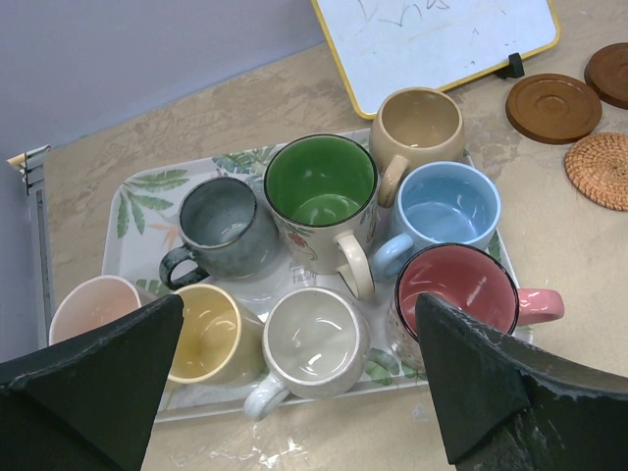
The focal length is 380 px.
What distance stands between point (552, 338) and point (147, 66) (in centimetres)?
61.0

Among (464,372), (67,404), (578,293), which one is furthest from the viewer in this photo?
(578,293)

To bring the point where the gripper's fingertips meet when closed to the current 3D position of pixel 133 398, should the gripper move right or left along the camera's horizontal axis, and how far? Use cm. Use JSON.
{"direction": "left", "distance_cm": 4.5}

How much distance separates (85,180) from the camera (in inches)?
20.99

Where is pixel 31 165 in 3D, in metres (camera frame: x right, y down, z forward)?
(-0.437, -0.112, 0.574)

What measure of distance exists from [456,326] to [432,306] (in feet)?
0.07

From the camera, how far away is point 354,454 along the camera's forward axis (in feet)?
1.14

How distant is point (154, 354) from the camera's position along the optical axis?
0.402ft

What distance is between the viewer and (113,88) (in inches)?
21.62

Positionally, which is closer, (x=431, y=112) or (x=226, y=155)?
(x=431, y=112)

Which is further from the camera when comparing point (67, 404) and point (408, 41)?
point (408, 41)

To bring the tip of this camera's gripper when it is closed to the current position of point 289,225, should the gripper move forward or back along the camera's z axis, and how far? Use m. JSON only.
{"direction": "forward", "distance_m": 0.183}

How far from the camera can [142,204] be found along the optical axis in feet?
1.62

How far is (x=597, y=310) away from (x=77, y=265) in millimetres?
589

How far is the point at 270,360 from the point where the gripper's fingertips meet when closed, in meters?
0.17

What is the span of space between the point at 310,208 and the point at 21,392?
0.37 m

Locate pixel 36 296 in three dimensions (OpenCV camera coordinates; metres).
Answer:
(-0.359, 0.074, 0.480)

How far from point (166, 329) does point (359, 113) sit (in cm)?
40.8

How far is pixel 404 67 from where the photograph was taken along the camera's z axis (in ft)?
1.58

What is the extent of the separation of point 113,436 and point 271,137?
18.31 inches

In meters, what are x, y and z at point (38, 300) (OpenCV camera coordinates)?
(-0.354, 0.078, 0.477)

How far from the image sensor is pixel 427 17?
0.48 metres

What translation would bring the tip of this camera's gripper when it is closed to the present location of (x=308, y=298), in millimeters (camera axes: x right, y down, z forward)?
(-1, 28, 187)

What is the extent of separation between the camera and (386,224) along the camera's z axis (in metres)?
0.41

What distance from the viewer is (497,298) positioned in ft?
0.94

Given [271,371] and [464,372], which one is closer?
[464,372]

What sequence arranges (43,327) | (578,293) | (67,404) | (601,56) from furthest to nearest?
(601,56) → (43,327) → (578,293) → (67,404)
